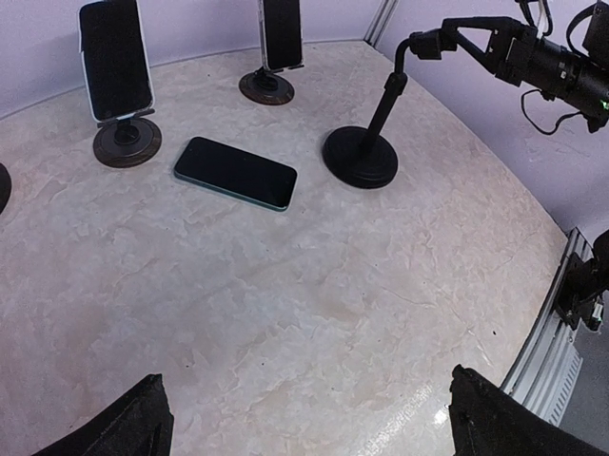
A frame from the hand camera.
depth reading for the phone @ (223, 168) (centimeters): 39.9
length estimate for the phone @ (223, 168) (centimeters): 14.6
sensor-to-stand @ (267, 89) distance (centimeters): 51.6
